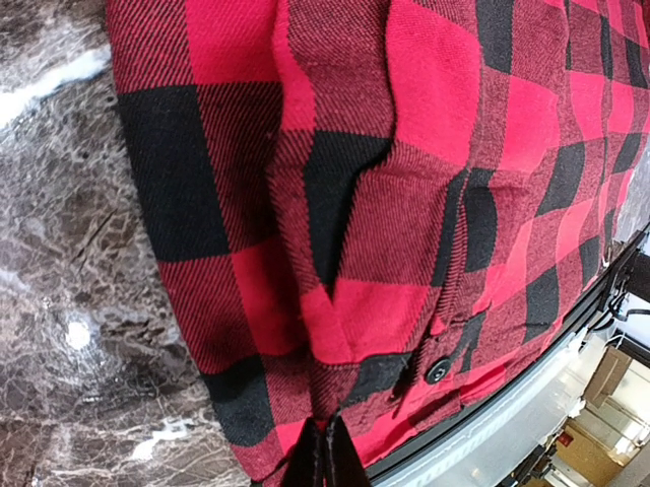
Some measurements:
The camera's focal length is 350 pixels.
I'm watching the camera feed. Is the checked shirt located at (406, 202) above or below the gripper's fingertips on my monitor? In the photo, the checked shirt located at (406, 202) is above the gripper's fingertips.
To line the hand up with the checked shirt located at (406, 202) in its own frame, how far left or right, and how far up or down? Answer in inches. Move the gripper 0.8 in to the right and 2.4 in up.
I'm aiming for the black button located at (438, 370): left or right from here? For the black button located at (438, 370), it's right.
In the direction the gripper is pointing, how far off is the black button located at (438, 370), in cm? Looks like 2.5 cm.
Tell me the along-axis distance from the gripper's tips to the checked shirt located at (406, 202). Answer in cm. 2.0 cm from the fingertips.
